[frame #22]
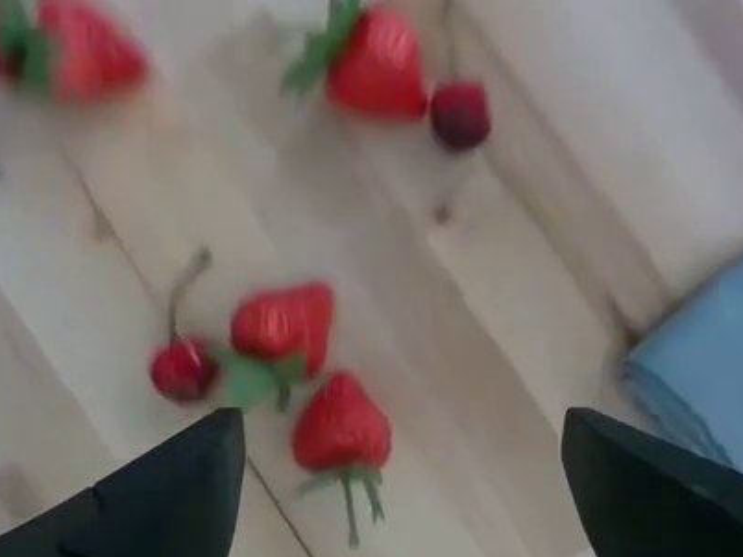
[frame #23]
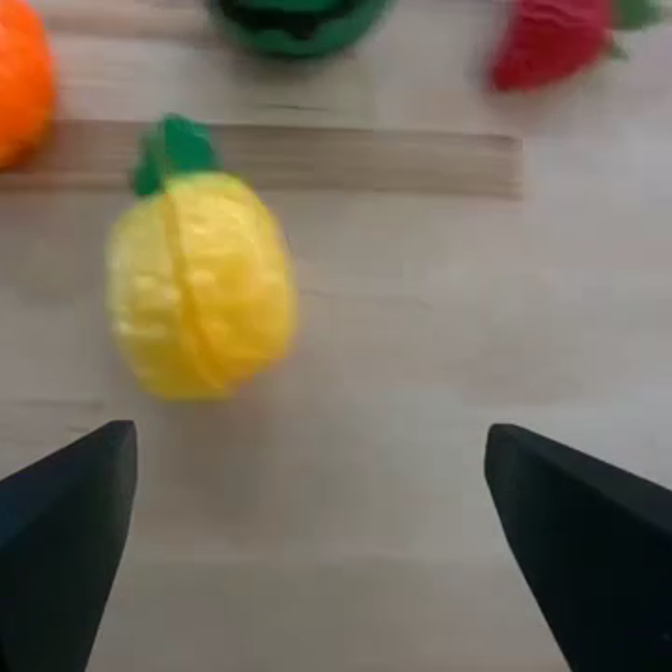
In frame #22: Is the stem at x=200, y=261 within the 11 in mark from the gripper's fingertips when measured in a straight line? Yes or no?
Yes.
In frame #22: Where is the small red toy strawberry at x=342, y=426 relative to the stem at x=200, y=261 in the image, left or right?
Right.
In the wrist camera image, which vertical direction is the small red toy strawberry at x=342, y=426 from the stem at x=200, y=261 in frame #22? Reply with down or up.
Down.
